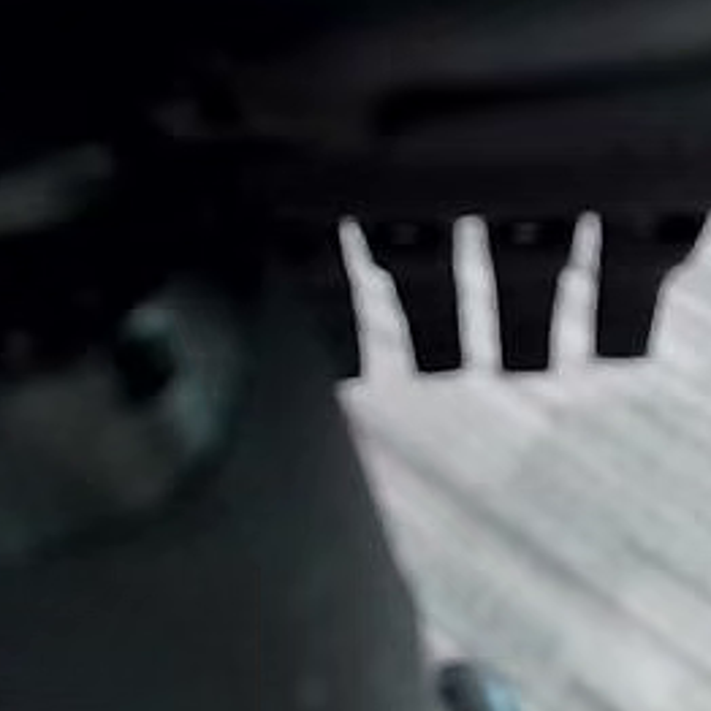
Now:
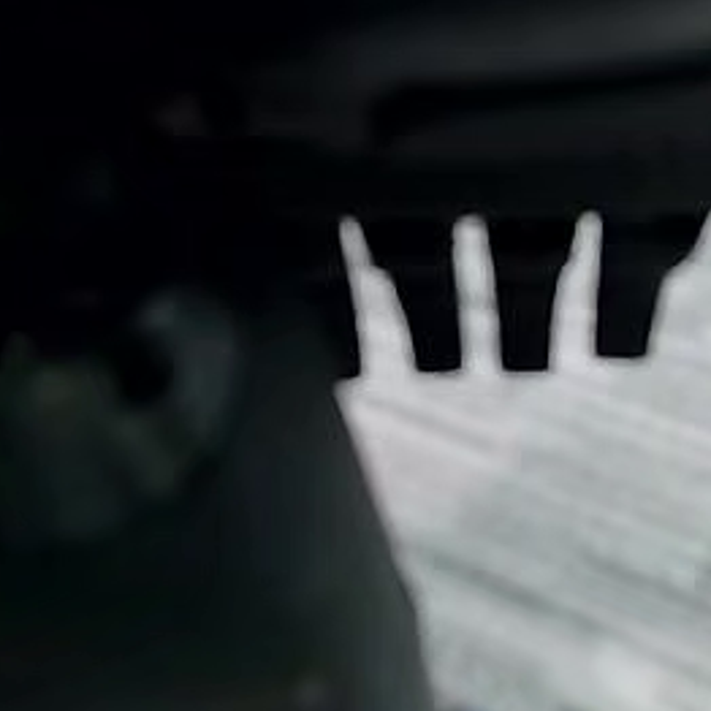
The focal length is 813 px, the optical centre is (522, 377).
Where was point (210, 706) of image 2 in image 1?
on the gripper
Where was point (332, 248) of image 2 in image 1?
on the gripper
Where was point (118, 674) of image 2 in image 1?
on the gripper
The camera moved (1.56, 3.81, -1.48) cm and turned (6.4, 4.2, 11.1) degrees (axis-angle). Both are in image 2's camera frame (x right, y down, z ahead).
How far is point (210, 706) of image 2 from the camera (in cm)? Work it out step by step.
In image 1: it moves with the camera, so can't triangulate
Depth by eye ≈ 6.6 cm
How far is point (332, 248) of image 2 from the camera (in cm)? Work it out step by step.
In image 1: it moves with the camera, so can't triangulate
Depth by eye ≈ 7.1 cm
